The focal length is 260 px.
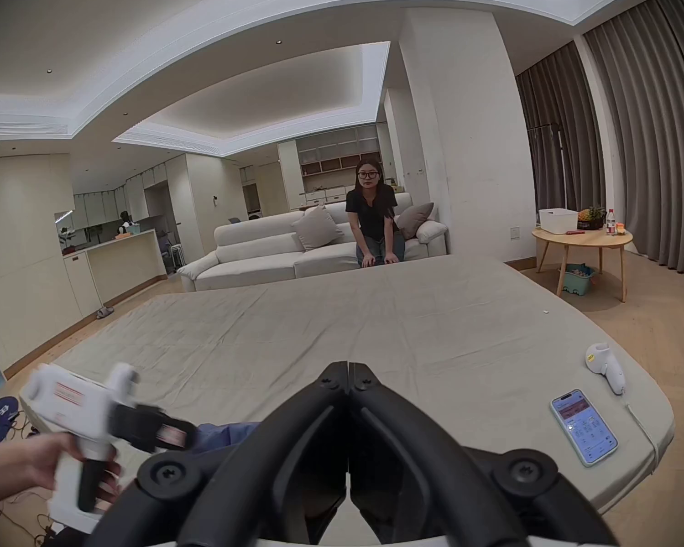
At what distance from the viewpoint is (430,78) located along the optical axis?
4.964 feet

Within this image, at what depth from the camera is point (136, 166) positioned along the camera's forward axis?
3891 mm

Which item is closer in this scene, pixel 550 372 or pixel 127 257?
pixel 550 372

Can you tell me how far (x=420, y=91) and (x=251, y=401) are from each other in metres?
2.351

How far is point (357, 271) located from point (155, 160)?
5.265 m

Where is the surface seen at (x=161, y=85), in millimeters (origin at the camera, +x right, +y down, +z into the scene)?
(-1814, -1831, 1697)

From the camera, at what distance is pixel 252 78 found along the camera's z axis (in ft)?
8.593

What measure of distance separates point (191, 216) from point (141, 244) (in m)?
1.289

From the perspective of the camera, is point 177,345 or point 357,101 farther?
point 357,101

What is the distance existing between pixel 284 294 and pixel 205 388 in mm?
604

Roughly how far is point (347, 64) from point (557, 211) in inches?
122.20

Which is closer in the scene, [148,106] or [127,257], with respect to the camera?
[148,106]

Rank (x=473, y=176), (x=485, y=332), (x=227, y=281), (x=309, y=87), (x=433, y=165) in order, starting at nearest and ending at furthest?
(x=485, y=332) < (x=473, y=176) < (x=433, y=165) < (x=227, y=281) < (x=309, y=87)

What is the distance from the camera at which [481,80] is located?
1.458 meters

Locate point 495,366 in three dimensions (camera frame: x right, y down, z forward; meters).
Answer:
(0.315, 0.195, 0.455)

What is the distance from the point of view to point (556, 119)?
2198mm

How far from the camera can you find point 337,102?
4.200 m

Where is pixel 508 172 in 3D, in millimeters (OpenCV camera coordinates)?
(1320, -784, 1678)

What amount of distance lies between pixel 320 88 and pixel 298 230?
262.0 cm

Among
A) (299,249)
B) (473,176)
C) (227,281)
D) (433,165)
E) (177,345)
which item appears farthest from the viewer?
(299,249)

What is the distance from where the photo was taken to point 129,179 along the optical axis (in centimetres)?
455.1

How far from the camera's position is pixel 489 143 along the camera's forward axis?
5.338ft

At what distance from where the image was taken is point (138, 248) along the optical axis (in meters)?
3.673
